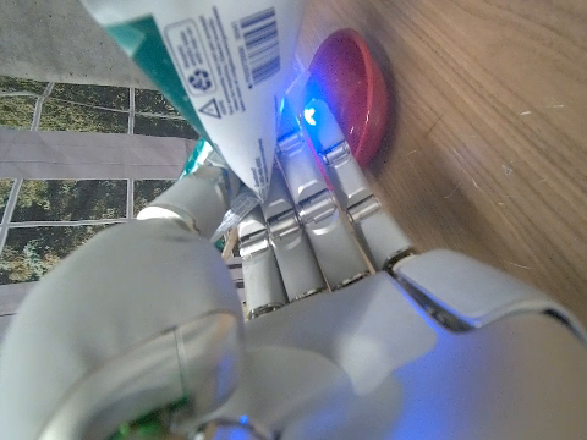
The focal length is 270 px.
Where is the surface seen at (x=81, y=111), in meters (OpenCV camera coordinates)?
(-0.567, -0.265, 0.757)

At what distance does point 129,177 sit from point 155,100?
0.333 metres

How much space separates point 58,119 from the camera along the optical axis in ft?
2.352

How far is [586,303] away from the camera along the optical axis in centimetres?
15.5

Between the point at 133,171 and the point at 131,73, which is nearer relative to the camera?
the point at 133,171

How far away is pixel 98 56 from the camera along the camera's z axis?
2.694ft

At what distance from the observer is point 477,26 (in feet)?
0.703

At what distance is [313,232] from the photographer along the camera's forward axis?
11.3cm

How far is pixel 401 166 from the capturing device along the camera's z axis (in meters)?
0.286

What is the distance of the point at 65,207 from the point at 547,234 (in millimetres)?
757

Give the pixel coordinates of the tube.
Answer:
(210, 61)

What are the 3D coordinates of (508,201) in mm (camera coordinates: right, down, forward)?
(155, -12, 193)

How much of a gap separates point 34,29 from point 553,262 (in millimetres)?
1117

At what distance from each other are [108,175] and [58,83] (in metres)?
0.363

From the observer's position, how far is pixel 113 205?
0.615 m

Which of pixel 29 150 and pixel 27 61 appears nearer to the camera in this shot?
pixel 29 150

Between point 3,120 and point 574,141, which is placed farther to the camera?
point 3,120

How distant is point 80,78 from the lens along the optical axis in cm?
83.4

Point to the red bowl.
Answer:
(346, 91)
